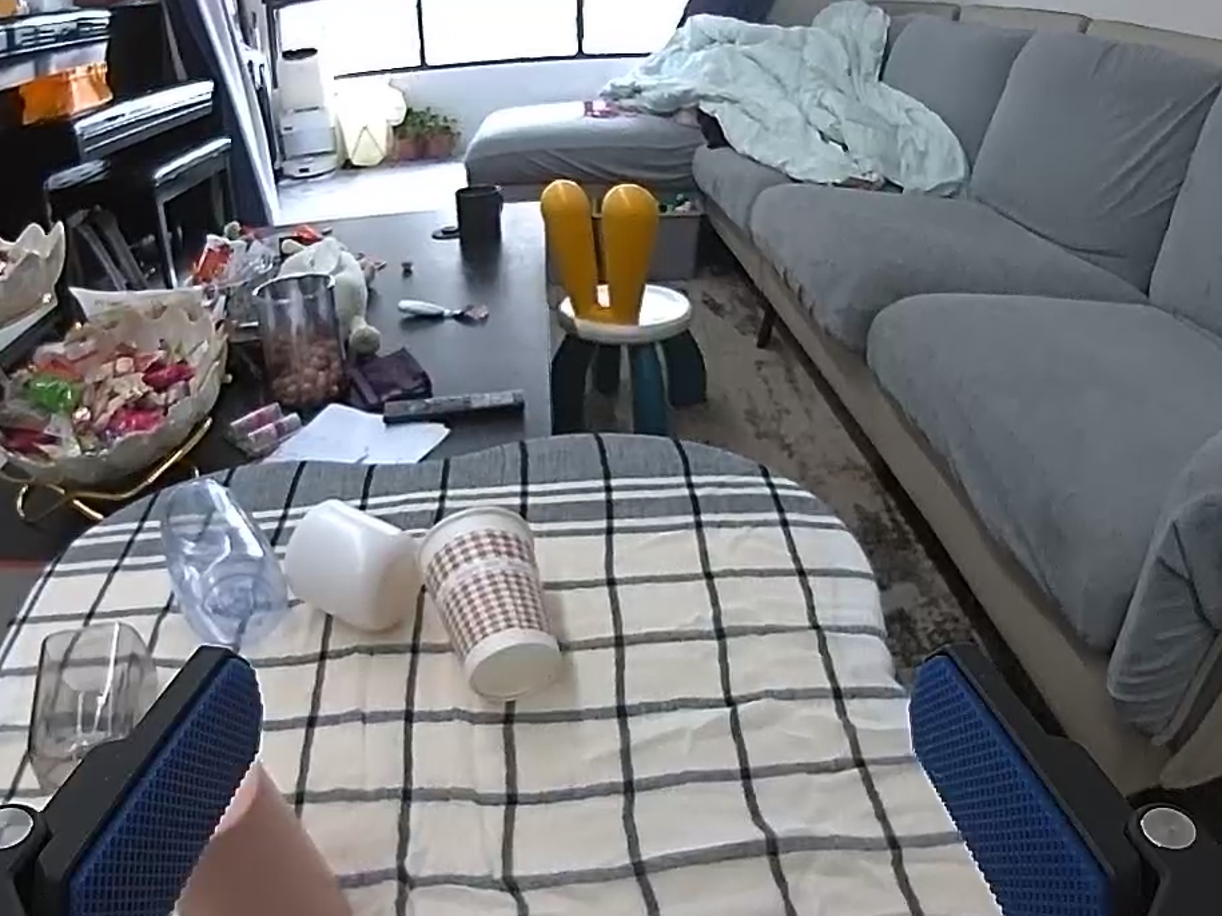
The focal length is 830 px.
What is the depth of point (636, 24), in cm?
430.6
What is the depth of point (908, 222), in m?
1.45
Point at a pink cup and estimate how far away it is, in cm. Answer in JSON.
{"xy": [265, 905], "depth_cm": 25.0}
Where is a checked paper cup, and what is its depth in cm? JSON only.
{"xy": [480, 556], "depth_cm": 43.1}
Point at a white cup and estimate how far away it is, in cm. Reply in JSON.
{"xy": [346, 562], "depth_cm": 44.2}
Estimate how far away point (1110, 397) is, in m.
0.82
